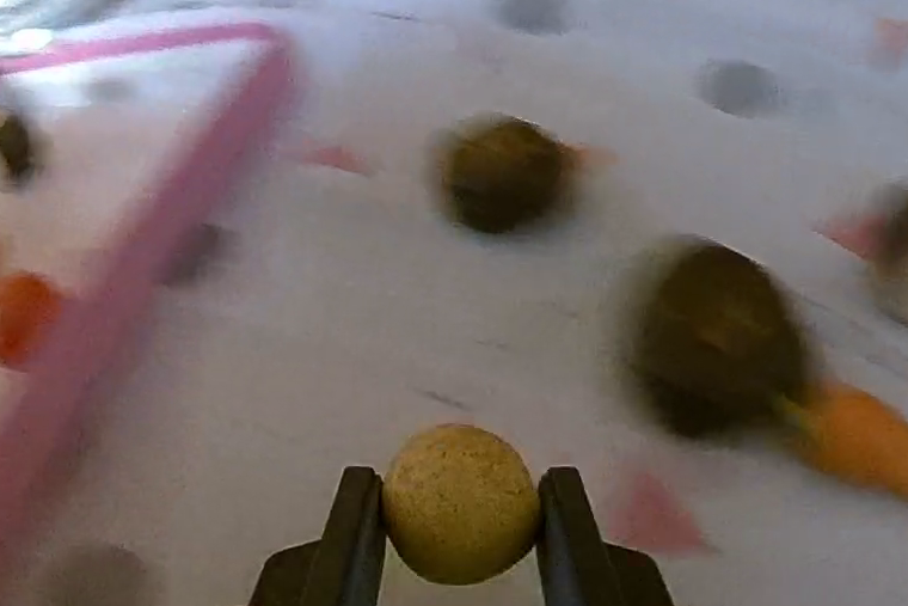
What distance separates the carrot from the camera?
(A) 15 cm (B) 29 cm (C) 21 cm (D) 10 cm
(A) 15 cm
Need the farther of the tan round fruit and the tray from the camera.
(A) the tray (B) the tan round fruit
(A) the tray
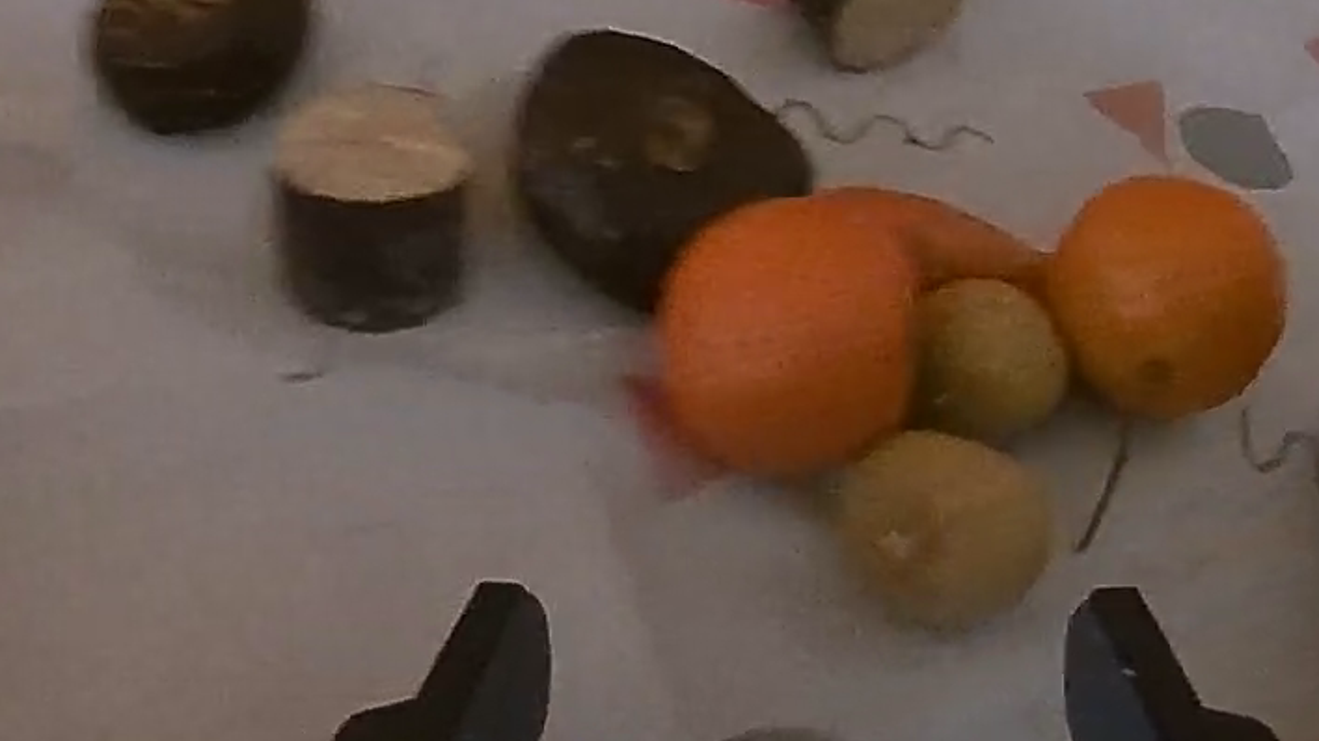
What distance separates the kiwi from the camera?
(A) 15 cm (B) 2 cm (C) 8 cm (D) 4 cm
(A) 15 cm
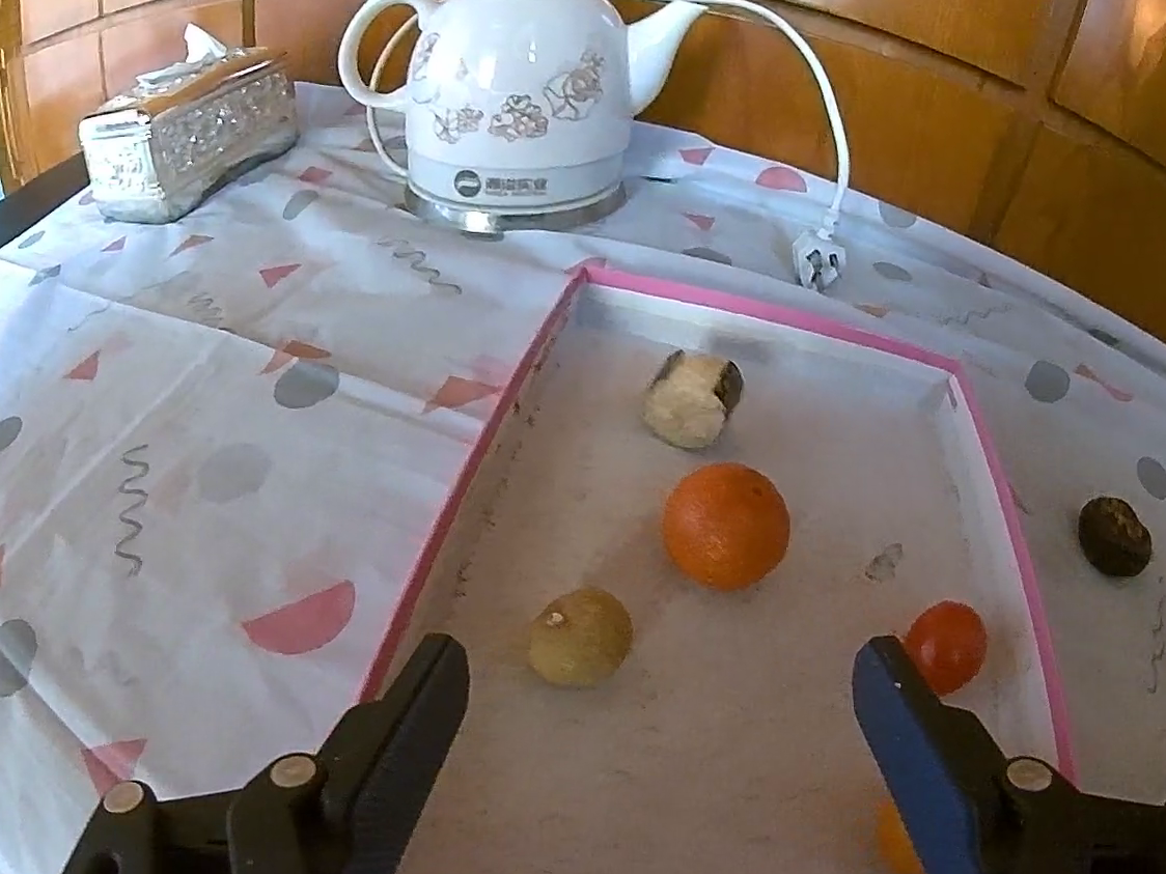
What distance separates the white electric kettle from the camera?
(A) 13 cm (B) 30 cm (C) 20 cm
(B) 30 cm
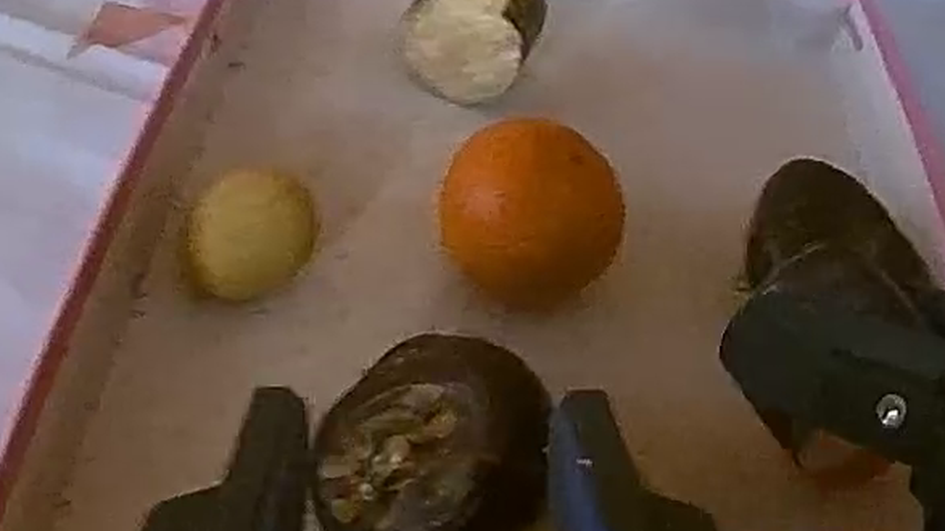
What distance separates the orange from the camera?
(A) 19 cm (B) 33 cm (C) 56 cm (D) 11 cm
(A) 19 cm
